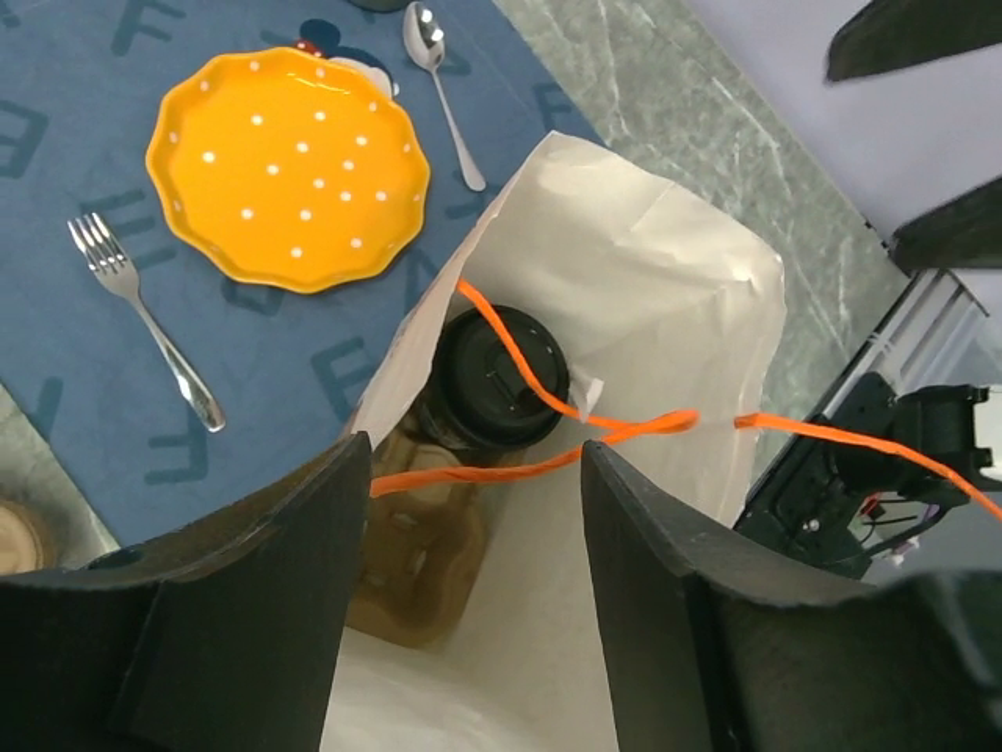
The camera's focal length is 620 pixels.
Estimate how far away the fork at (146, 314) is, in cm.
42.1
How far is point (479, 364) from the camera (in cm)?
34.8
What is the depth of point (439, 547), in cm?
42.4
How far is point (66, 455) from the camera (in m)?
0.38
